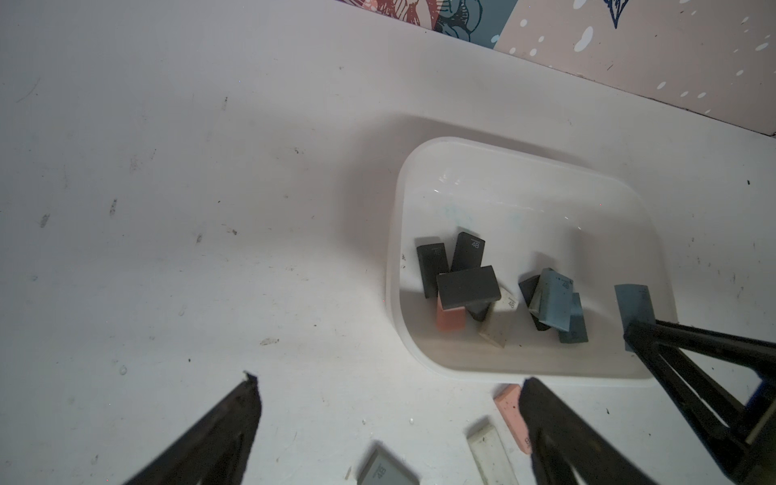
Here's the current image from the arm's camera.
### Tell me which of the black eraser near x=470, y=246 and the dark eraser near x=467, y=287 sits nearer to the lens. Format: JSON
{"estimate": "dark eraser"}

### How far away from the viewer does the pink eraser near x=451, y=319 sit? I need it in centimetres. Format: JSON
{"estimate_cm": 22.7}

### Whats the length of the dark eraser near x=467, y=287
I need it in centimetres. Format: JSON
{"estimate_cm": 4.5}

